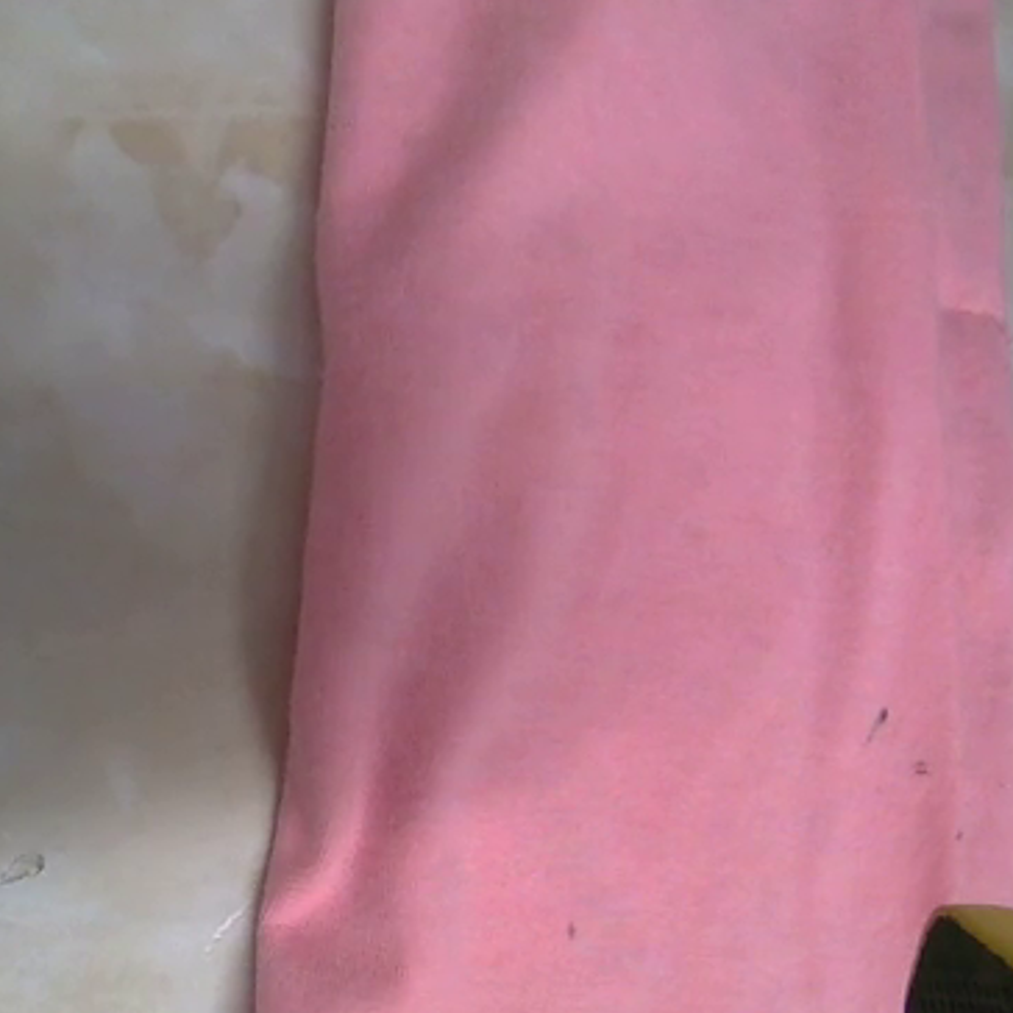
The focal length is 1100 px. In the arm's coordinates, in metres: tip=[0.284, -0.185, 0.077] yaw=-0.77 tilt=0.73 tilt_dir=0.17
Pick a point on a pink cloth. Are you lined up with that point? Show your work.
Pink cloth: pixel (658, 711)
Going straight down, the gripper lands at: (147, 846)
Gap right in the image ≈ 0.089 m
Gap up in the image ≈ 0.018 m
Image right, in the arm's axes = (cos(yaw), sin(yaw)) = (cos(-0.77), sin(-0.77)) = (0.718, -0.696)
Image up, in the arm's axes = (-sin(yaw), cos(yaw)) = (0.696, 0.718)
Move = gap right * image right + gap up * image up = 0.089 * (0.718, -0.696) + 0.018 * (0.696, 0.718) = (0.076, -0.049) m
New position = tip + move = (0.284, -0.185) + (0.076, -0.049) = (0.360, -0.234) m
Length of the move = sqrt(0.076^2 + (-0.049)^2) = 0.090 m
Lined up (within 0.02 m)? 0.090 >= 0.02, so no
